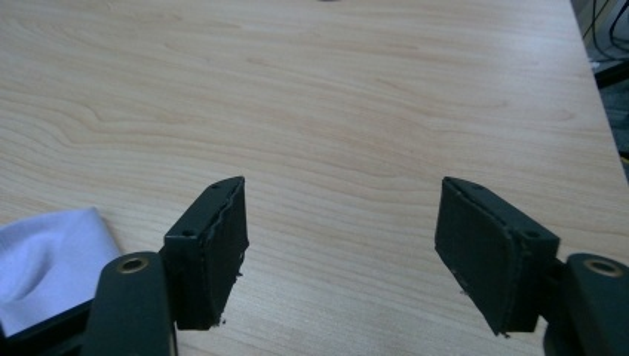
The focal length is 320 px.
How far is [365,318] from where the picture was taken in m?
0.145

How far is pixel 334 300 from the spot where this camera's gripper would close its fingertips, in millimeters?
63

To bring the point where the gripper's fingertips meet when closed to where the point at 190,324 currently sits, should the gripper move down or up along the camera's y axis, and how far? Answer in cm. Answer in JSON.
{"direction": "down", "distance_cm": 2.6}

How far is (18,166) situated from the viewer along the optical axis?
21.4cm

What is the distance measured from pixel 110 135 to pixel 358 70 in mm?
196

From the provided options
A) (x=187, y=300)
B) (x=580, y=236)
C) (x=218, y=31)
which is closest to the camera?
(x=187, y=300)

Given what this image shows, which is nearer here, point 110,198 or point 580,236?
point 580,236

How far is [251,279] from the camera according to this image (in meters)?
0.158

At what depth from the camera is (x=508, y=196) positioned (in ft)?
0.600

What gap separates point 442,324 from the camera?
0.464ft

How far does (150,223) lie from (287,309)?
3.67 inches

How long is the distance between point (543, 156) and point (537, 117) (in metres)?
0.038

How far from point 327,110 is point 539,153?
14.1 cm

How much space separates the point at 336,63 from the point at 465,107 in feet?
0.365

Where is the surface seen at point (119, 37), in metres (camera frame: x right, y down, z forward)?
(-0.196, -0.141, 0.323)

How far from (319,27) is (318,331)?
280 mm

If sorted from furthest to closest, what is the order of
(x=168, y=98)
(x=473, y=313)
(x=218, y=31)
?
(x=218, y=31)
(x=168, y=98)
(x=473, y=313)

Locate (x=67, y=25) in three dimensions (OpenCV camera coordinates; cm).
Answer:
(-26.6, -16.4, 34.5)

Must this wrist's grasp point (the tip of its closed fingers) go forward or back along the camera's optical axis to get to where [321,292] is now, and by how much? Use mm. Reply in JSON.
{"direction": "forward", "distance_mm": 40}

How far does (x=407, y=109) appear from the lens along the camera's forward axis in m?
0.234

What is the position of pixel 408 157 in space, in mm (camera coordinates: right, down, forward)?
(60, -12, 204)

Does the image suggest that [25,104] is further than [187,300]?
Yes

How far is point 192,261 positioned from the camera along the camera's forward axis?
0.067m

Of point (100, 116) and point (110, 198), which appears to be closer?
point (110, 198)

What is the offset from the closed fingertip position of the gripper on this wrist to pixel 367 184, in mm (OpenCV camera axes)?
(23, -2, 80)

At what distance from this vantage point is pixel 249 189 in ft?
0.635

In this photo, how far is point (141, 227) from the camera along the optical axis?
180 millimetres
